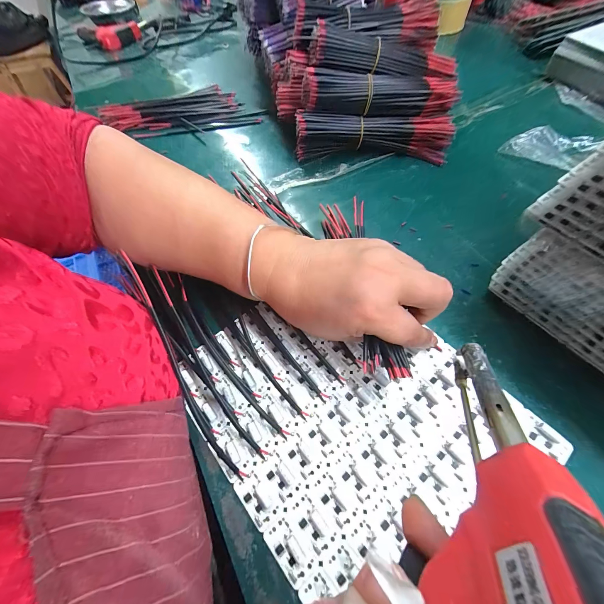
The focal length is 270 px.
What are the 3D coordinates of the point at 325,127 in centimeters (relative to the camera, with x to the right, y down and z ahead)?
(3.0, -21.5, 33.1)

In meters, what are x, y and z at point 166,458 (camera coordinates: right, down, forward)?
(-0.080, 0.092, 0.158)

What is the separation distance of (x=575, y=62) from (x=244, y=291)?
1.990ft

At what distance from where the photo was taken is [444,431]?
198 millimetres

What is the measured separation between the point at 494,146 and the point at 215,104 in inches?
16.55

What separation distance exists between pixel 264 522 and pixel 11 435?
14.8 centimetres

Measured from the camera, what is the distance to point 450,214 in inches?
12.10

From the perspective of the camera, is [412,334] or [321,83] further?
[321,83]

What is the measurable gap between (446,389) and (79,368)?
243 millimetres

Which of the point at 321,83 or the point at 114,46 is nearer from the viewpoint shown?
the point at 321,83

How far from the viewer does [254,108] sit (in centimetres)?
42.3

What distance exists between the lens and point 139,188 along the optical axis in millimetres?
208

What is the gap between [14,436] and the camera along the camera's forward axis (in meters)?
0.107

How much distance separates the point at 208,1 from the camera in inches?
27.59

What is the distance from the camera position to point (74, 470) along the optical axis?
11.9 centimetres

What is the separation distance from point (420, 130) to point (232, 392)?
0.378 metres

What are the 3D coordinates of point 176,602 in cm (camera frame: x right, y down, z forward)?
(-6.0, 14.2, 12.6)

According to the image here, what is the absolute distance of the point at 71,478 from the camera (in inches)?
4.60

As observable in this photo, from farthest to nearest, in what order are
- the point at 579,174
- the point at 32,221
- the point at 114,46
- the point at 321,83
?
the point at 114,46 > the point at 321,83 > the point at 32,221 > the point at 579,174

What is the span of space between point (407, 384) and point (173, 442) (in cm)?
17.3

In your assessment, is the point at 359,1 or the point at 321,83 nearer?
the point at 321,83

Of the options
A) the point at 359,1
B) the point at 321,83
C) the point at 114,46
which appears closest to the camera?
the point at 321,83

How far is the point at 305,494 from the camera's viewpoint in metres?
0.183
